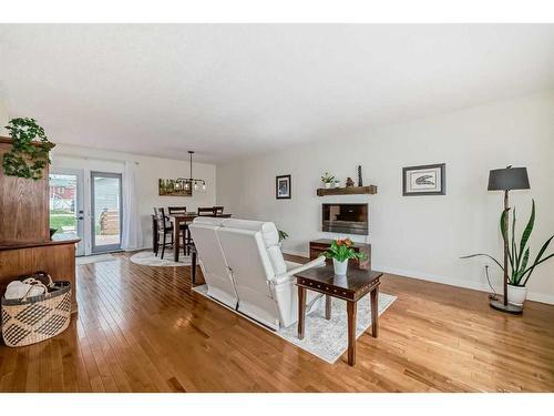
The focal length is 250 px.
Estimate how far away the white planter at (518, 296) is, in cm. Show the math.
Edges: (517, 285), (517, 305)
Physical size ≈ 21.9 cm
Size in the image = 305 - 285 = 20 px
Distance from the camera = focal length * physical size / size in the image = 250 * 21.9 / 20 = 273.8 cm
